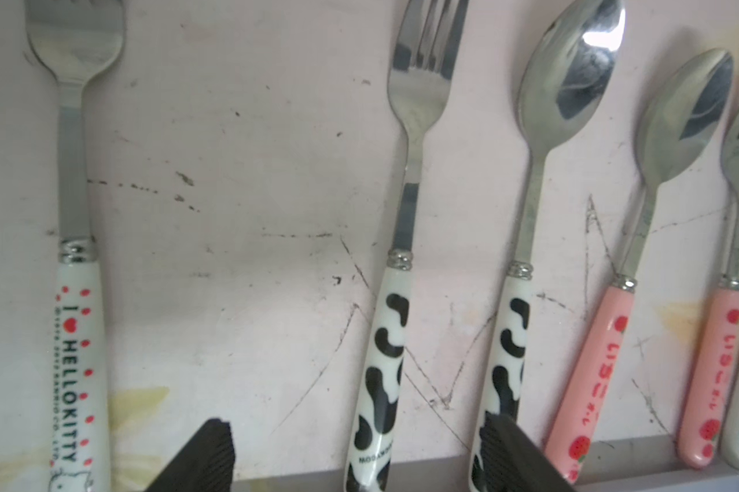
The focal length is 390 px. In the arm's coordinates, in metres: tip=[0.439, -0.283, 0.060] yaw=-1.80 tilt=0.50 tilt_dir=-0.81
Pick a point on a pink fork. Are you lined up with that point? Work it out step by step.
Pink fork: at (710, 373)
Spot straight below the gripper: (322, 363)
Error right in the picture ≈ 0.182 m
Error up in the picture ≈ -0.022 m
Picture right, in the arm's axes = (cos(yaw), sin(yaw)) = (cos(-1.80), sin(-1.80)) = (-0.227, -0.974)
Picture up, in the arm's axes = (-sin(yaw), cos(yaw)) = (0.974, -0.227)
Move = error right × picture right + error up × picture up = 0.182 × (-0.227, -0.974) + (-0.022) × (0.974, -0.227) = (-0.063, -0.172) m
New position = tip + move = (0.439, -0.283) + (-0.063, -0.172) = (0.376, -0.455) m
Length of the move = √((-0.063)² + (-0.172)²) = 0.183 m
Lined up (within 0.02 m)? 0.183 ≥ 0.02, so no
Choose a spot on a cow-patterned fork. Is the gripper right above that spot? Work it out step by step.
Cow-patterned fork: at (401, 241)
Spot straight below the gripper: (322, 363)
Error right in the picture ≈ 0.027 m
Error up in the picture ≈ 0.041 m
Picture right, in the arm's axes = (cos(yaw), sin(yaw)) = (cos(-1.80), sin(-1.80)) = (-0.227, -0.974)
Picture up, in the arm's axes = (-sin(yaw), cos(yaw)) = (0.974, -0.227)
Move = error right × picture right + error up × picture up = 0.027 × (-0.227, -0.974) + 0.041 × (0.974, -0.227) = (0.034, -0.036) m
New position = tip + move = (0.439, -0.283) + (0.034, -0.036) = (0.473, -0.319) m
Length of the move = √(0.034² + (-0.036)²) = 0.050 m
Lined up (within 0.02 m)? 0.050 ≥ 0.02, so no
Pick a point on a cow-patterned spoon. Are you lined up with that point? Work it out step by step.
Cow-patterned spoon: at (524, 244)
Spot straight below the gripper: (322, 363)
Error right in the picture ≈ 0.081 m
Error up in the picture ≈ 0.037 m
Picture right, in the arm's axes = (cos(yaw), sin(yaw)) = (cos(-1.80), sin(-1.80)) = (-0.227, -0.974)
Picture up, in the arm's axes = (-sin(yaw), cos(yaw)) = (0.974, -0.227)
Move = error right × picture right + error up × picture up = 0.081 × (-0.227, -0.974) + 0.037 × (0.974, -0.227) = (0.018, -0.087) m
New position = tip + move = (0.439, -0.283) + (0.018, -0.087) = (0.457, -0.370) m
Length of the move = √(0.018² + (-0.087)²) = 0.089 m
Lined up (within 0.02 m)? 0.089 ≥ 0.02, so no
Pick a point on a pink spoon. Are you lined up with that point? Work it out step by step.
Pink spoon: at (591, 380)
Spot straight below the gripper: (322, 363)
Error right in the picture ≈ 0.111 m
Error up in the picture ≈ -0.016 m
Picture right, in the arm's axes = (cos(yaw), sin(yaw)) = (cos(-1.80), sin(-1.80)) = (-0.227, -0.974)
Picture up, in the arm's axes = (-sin(yaw), cos(yaw)) = (0.974, -0.227)
Move = error right × picture right + error up × picture up = 0.111 × (-0.227, -0.974) + (-0.016) × (0.974, -0.227) = (-0.041, -0.104) m
New position = tip + move = (0.439, -0.283) + (-0.041, -0.104) = (0.398, -0.387) m
Length of the move = √((-0.041)² + (-0.104)²) = 0.112 m
Lined up (within 0.02 m)? 0.112 ≥ 0.02, so no
